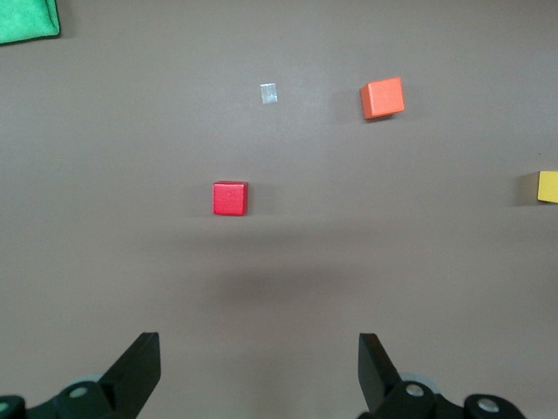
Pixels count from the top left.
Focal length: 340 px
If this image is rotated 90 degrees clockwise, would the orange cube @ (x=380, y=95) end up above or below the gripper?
below
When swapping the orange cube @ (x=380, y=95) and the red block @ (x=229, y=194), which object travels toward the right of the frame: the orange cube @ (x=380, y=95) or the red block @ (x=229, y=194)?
the red block
